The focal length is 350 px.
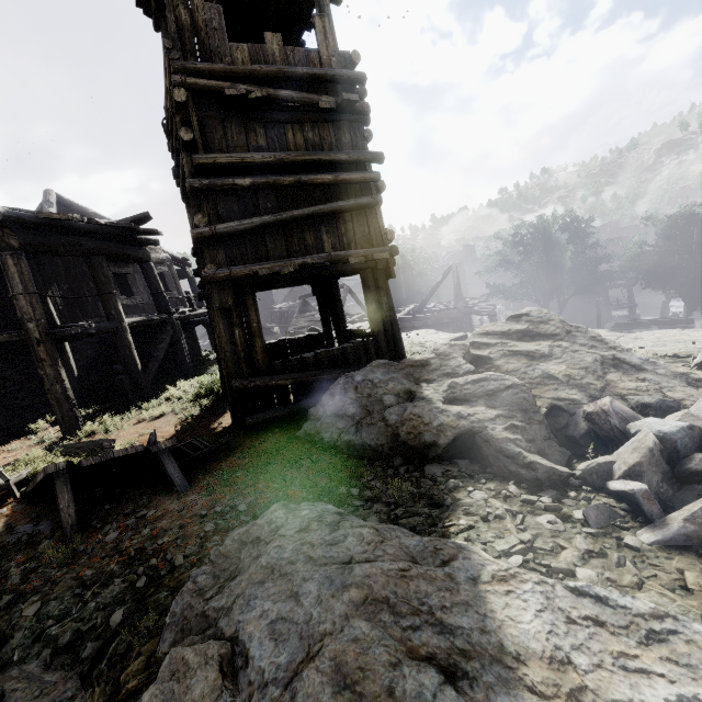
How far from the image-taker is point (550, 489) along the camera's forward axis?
11.4ft

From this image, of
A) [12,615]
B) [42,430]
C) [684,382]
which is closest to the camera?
[12,615]

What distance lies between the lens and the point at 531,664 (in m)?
1.42

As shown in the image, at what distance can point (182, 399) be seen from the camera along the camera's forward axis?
31.6 feet

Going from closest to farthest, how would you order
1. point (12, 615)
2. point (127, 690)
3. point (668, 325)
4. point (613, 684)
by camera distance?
1. point (613, 684)
2. point (127, 690)
3. point (12, 615)
4. point (668, 325)

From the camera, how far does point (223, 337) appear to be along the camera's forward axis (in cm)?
639

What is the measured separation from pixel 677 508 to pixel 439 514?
198 cm

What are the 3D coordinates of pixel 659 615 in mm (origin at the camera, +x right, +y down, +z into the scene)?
(1355, 1162, 1540)

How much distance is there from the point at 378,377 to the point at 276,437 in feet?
6.66

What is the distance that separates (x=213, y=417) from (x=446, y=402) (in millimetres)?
5359

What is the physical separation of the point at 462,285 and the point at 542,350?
146 ft

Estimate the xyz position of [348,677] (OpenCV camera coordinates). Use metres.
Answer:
(-0.01, 1.39, 1.49)

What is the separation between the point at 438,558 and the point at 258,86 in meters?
7.46

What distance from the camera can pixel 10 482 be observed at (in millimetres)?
5336

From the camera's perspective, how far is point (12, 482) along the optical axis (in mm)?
5453

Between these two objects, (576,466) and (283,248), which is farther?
(283,248)

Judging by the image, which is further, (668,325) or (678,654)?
(668,325)

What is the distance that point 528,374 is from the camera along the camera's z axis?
491cm

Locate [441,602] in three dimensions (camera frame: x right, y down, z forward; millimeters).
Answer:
(433, 1205, 1681)

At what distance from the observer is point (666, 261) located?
28.2m

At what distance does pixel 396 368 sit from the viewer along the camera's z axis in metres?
5.90

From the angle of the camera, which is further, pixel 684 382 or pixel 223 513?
pixel 684 382

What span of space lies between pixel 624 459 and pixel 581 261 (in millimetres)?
36870
